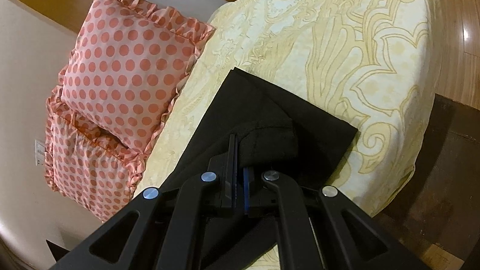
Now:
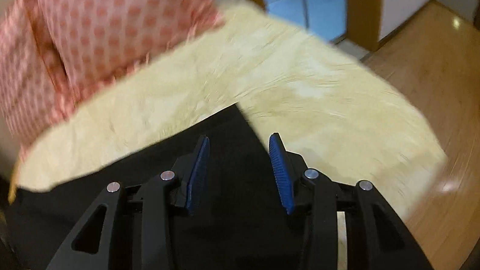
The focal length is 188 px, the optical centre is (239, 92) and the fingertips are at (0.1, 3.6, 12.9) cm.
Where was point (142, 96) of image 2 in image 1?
[184, 116]
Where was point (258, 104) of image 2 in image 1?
[253, 58]
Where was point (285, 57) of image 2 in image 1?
[260, 16]
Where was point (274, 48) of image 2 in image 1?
[251, 16]
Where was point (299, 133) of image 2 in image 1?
[286, 54]
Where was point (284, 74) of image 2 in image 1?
[263, 27]
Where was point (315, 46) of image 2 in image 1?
out of view
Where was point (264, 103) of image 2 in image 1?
[256, 55]
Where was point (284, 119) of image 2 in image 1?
[272, 55]
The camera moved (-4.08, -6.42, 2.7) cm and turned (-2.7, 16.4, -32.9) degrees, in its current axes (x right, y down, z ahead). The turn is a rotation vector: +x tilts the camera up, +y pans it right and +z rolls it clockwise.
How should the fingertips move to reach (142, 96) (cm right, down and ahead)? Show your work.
Match in image 1: (184, 116)
Lens distortion: large, but it mostly cancels out here
Corrected for the turn = (184, 116) rotated by (2.7, -16.4, 32.9) degrees = (119, 55)
Shift in y = 55 - 96 = -41 px
Pixels from centre = 55 - 92 = -37 px
Depth = (focal length * move down - pixels from centre * move ahead) / shift = (188 * (-6.42) - (-37) * 2.7) / (-41) = (-1206.96 - (-99.9)) / (-41) = -1107.06 / (-41) = 27.0 cm
Right of the camera ≈ -15.3 cm
Down from the camera ≈ 0.7 cm
From the fingertips = (right, down, depth) - fingertips = (-15.3, 0.7, 27.0) - (0.1, 3.6, 12.9) = (-15.4, -2.9, 14.1) cm
Between the fingers? no
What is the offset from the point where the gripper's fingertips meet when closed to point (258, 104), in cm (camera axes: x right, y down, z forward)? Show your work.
Match in image 1: (253, 58)
Lens distortion: small
Corrected for the turn = (253, 58) rotated by (2.7, -16.4, 32.9) degrees = (221, 47)
Shift in y = 47 - 104 = -57 px
Pixels from centre = 47 - 92 = -45 px
Depth = (focal length * move down - pixels from centre * move ahead) / shift = (188 * (-6.42) - (-45) * 2.7) / (-57) = (-1206.96 - (-121.5)) / (-57) = -1085.46 / (-57) = 19.0 cm
Right of the camera = (x - centre x) * depth / focal length = (258 - 239) * 19.0 / 188 = 1.9 cm
Down from the camera = (y - centre y) * depth / focal length = (104 - 92) * 19.0 / 188 = 1.2 cm
From the fingertips = (right, down, depth) - fingertips = (1.9, 1.2, 19.0) - (0.1, 3.6, 12.9) = (1.8, -2.4, 6.1) cm
Between the fingers? no
